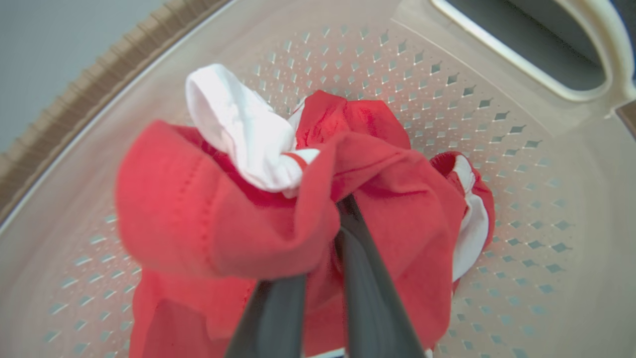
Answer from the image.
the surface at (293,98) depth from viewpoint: 0.181 meters
